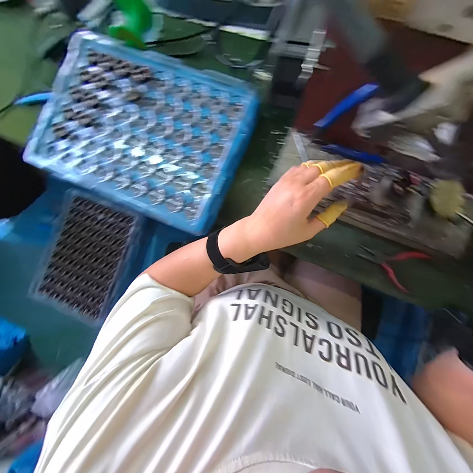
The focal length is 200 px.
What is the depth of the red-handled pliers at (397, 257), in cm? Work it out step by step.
Edge pixels: (356, 254), (430, 257)
Real size parallel to the image plane ~ 12.4 cm
Apparent size = sqrt((430 - 356)**2 + (257 - 254)**2) = 74 px
Distance = focal length * real size / apparent size = 200 * 12.4 / 74 = 33.5 cm
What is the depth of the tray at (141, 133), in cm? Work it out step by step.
Edge pixels: (52, 85), (238, 164)
Real size parallel to the image plane ~ 38.3 cm
Apparent size = sqrt((238 - 52)**2 + (164 - 85)**2) = 202 px
Distance = focal length * real size / apparent size = 200 * 38.3 / 202 = 37.9 cm
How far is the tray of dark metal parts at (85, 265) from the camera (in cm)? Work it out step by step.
Edge pixels: (107, 202), (63, 312)
Real size parallel to the image plane ~ 38.1 cm
Apparent size = sqrt((107 - 63)**2 + (312 - 202)**2) = 118 px
Distance = focal length * real size / apparent size = 200 * 38.1 / 118 = 64.6 cm
